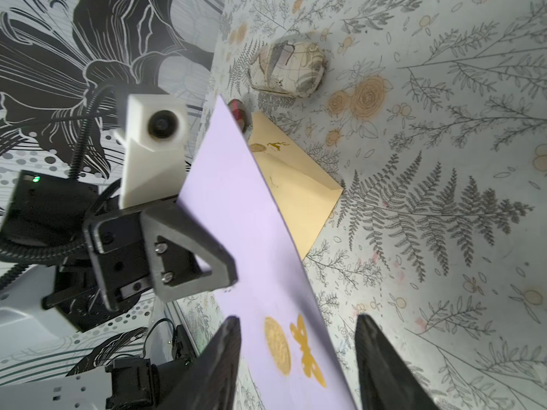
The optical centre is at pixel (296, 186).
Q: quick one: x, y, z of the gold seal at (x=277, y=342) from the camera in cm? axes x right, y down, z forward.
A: -1.1, 7.7, 13.3
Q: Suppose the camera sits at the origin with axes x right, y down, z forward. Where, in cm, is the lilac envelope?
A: -4.0, 0.4, 13.9
